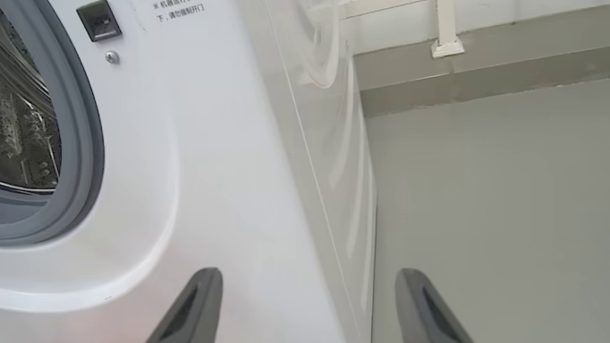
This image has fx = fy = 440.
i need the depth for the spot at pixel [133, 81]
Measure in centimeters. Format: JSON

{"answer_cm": 31.1}

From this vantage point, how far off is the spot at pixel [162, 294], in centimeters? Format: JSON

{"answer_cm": 40.8}

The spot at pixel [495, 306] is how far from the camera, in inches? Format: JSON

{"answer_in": 22.9}

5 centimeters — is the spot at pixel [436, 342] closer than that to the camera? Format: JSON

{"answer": false}

